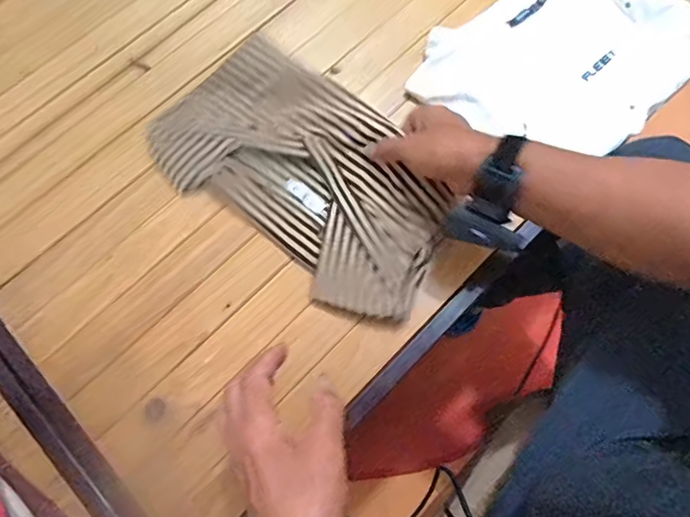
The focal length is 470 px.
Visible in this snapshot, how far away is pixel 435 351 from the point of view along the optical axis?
76.9 centimetres

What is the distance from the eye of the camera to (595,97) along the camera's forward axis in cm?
53.6

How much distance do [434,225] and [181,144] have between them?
295mm

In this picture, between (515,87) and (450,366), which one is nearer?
(515,87)

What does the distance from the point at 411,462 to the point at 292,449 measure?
49.0 cm

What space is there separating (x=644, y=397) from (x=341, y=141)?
1.242ft

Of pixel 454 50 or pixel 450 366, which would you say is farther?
pixel 450 366

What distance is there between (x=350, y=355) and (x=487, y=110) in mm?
314

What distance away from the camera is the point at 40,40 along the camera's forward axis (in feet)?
1.987

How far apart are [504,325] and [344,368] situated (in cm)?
37.9

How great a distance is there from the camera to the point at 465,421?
75.4 centimetres

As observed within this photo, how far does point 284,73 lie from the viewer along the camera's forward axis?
537mm

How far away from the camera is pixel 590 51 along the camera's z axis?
556 mm

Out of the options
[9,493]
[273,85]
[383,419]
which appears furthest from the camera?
[383,419]

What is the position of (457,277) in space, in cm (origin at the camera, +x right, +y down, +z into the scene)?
(11.5, 2.0, 48.1)

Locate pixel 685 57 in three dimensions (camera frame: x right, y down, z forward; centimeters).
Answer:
(39.4, -23.2, 54.0)

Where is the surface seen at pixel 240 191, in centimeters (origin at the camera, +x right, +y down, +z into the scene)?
(-11.4, -7.4, 51.7)

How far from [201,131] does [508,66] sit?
14.23 inches

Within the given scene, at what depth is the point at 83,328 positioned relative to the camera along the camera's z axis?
482mm

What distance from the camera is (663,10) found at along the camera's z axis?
21.59 inches

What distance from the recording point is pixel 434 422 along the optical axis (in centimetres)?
75.5

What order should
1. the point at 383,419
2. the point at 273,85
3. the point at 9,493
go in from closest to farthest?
the point at 9,493 < the point at 273,85 < the point at 383,419

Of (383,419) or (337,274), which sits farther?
(383,419)
